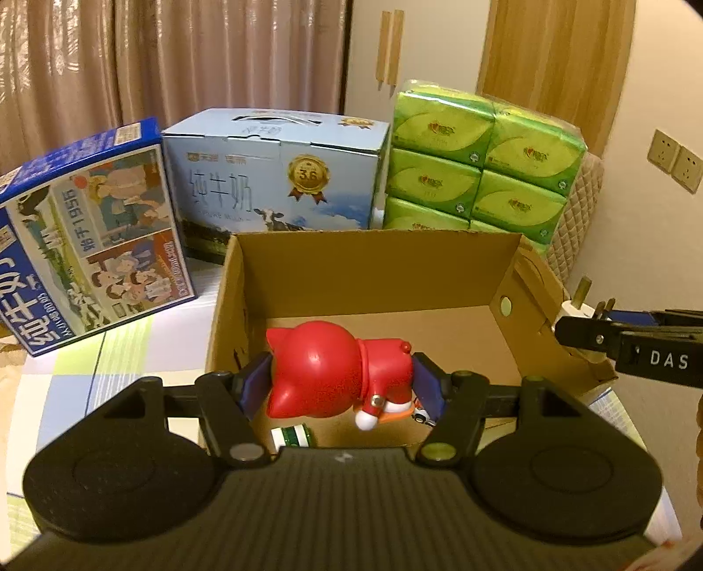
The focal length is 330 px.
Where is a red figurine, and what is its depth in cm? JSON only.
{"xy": [323, 369], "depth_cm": 12.4}
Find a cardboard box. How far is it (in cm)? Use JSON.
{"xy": [91, 256], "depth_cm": 27.8}
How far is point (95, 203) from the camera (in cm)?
24.9
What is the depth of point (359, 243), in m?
0.327
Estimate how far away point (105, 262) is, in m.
0.294
